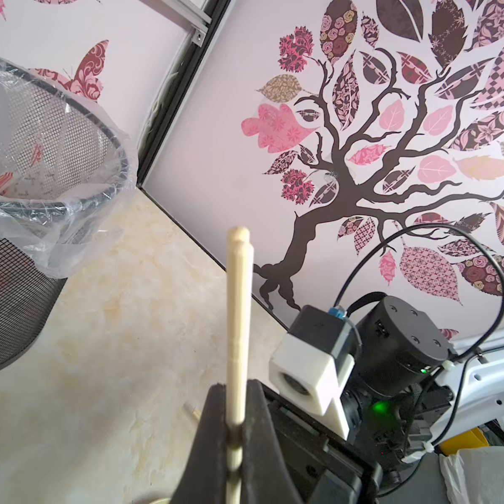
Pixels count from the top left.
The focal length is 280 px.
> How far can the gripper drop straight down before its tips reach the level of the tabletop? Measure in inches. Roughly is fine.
Roughly 13 inches
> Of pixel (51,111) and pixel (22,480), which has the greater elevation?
Pixel (51,111)
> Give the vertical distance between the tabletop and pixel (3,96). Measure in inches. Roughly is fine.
Roughly 10 inches
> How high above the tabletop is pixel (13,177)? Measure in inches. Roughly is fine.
Roughly 6 inches
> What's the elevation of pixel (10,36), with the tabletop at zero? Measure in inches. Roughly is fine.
Roughly 10 inches
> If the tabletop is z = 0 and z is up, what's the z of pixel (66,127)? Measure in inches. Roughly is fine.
Roughly 10 inches
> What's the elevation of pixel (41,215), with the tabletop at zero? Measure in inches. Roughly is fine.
Roughly 11 inches
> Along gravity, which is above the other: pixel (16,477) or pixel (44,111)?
Pixel (44,111)
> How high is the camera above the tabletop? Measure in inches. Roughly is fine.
Roughly 16 inches
